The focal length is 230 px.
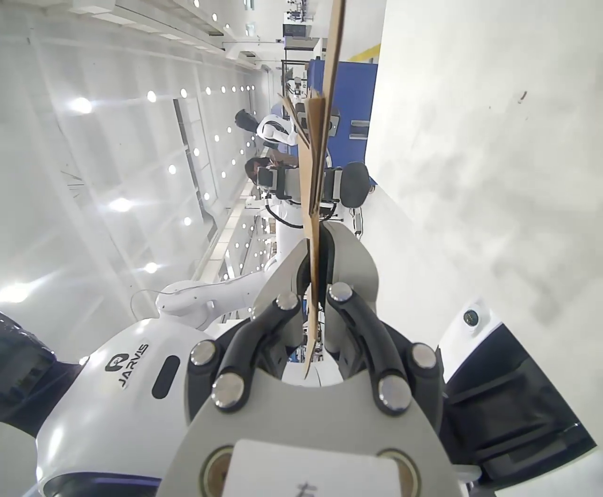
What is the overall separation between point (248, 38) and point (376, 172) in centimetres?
800.6

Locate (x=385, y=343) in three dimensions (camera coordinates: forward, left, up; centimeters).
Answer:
(7.0, -2.4, -3.2)

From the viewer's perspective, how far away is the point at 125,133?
3.68 metres

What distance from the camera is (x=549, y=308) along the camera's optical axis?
0.19 meters

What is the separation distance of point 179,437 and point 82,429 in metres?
0.13

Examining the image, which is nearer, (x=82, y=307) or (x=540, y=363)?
(x=540, y=363)

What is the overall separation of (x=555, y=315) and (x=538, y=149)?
0.487 feet

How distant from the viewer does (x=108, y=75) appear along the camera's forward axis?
3.31m

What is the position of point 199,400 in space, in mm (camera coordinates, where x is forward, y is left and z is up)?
(62, 32, -46)

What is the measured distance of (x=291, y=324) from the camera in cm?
8.3

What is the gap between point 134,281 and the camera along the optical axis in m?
3.80

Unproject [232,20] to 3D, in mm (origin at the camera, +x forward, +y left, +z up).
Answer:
(5790, 2146, 6049)

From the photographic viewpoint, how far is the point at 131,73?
12.164 feet

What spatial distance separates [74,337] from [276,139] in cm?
380.8

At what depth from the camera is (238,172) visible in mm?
7044

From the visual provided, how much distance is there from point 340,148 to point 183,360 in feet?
3.89

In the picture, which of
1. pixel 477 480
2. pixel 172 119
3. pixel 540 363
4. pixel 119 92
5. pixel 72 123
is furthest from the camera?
pixel 172 119

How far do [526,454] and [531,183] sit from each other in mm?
683

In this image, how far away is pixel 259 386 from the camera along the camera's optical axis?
6.1 cm

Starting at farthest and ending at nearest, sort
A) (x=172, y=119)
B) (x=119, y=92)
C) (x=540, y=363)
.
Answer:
(x=172, y=119) > (x=119, y=92) > (x=540, y=363)

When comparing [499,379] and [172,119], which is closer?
[499,379]

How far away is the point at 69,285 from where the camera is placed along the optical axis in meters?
2.83

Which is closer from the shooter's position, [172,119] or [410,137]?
[410,137]
